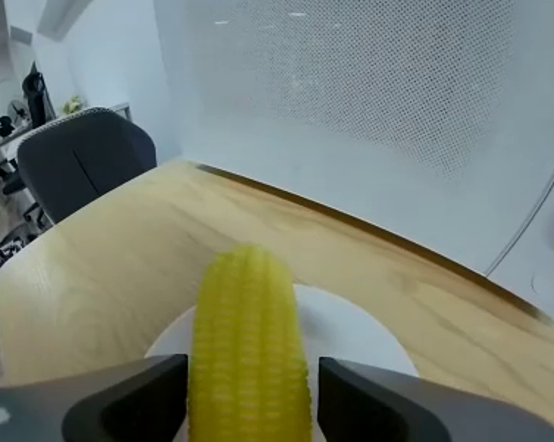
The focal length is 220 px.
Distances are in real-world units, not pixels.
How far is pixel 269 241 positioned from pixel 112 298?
13.5 cm

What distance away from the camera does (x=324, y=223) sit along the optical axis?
0.203 meters

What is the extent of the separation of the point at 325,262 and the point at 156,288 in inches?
5.14

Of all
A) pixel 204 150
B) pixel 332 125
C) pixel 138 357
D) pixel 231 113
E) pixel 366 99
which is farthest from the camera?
pixel 204 150

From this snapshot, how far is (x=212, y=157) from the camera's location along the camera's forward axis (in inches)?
10.10

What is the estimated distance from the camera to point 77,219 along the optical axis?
222mm

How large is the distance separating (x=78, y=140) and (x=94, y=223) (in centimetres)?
46.7

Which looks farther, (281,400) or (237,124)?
(237,124)

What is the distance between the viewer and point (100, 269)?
15.8 centimetres

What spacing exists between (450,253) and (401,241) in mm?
44

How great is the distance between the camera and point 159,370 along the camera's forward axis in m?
0.058

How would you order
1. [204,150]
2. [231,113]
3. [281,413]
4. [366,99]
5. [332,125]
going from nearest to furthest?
[281,413]
[366,99]
[332,125]
[231,113]
[204,150]

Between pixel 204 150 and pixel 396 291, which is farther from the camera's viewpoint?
pixel 204 150

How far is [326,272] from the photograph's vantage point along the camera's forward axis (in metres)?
0.160

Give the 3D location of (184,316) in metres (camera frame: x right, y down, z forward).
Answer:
(-0.055, 0.056, 0.117)

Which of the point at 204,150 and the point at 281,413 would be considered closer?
the point at 281,413

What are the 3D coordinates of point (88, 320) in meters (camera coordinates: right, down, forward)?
(-0.138, 0.070, 0.119)

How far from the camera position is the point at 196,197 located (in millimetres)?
243

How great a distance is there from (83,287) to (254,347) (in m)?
0.172

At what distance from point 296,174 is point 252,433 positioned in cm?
18.6

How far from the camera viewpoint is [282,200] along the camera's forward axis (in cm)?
23.3

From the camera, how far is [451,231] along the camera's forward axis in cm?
13.8

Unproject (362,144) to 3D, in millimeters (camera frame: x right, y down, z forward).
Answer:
(60, -54, 152)
